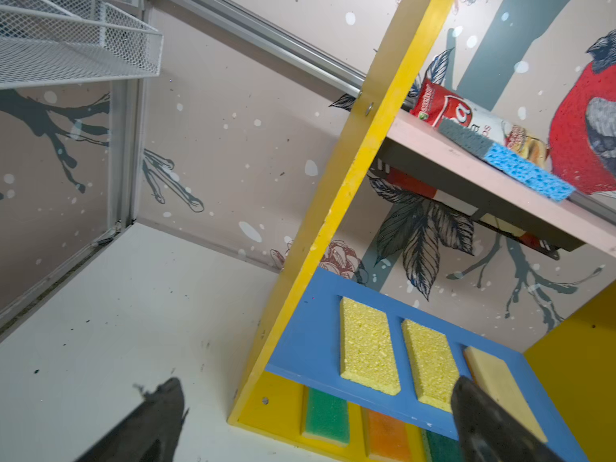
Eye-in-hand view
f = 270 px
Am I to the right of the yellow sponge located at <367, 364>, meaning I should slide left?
No.
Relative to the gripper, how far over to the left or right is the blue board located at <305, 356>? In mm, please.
10 millimetres to the left.
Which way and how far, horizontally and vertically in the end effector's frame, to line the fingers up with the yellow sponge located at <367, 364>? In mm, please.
67 millimetres to the right; 201 millimetres down.
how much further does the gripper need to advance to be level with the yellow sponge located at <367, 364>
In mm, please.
173 millimetres.
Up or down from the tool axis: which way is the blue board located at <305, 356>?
Down.
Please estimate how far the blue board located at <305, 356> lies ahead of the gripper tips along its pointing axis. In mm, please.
172 millimetres.
